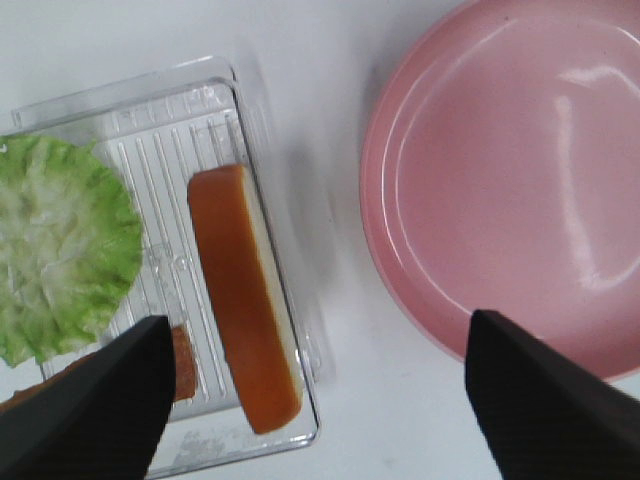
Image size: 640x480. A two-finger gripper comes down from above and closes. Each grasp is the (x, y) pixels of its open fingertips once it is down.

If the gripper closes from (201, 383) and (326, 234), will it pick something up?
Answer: Yes

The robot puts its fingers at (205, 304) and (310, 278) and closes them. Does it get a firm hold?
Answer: Yes

